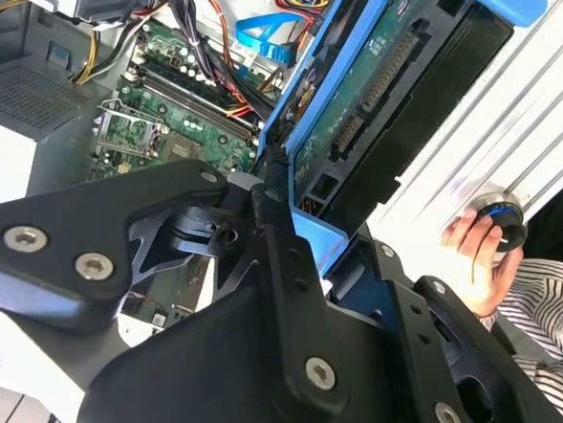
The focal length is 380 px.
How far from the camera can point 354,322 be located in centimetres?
8.9

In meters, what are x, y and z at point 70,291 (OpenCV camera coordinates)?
(-0.033, 0.013, 0.060)

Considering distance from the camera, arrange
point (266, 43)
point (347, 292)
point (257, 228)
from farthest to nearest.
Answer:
point (266, 43) → point (347, 292) → point (257, 228)

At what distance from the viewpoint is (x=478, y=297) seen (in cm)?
49.0

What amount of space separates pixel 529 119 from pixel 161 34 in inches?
16.74

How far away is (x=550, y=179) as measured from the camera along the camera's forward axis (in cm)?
48.0

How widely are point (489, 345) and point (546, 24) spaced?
431 mm

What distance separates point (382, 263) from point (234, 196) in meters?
0.049

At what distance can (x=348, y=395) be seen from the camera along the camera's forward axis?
62mm

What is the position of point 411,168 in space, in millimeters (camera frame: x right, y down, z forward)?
(164, -54, 478)

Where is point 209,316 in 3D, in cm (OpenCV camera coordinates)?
(-1.4, 2.0, 7.2)

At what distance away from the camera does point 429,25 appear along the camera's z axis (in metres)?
0.099

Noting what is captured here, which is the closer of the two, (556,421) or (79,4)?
(556,421)

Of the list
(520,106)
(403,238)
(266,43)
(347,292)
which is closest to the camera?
(347,292)

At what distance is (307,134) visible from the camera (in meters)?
0.150

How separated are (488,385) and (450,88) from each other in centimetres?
7.8

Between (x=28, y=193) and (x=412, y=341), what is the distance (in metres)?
0.360

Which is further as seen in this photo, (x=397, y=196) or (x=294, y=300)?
(x=397, y=196)

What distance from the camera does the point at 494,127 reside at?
447 millimetres

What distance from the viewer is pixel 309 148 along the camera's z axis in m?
0.143

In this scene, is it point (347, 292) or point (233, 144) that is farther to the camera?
point (233, 144)

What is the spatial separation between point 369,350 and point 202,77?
0.373 m

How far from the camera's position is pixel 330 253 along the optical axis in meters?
0.129
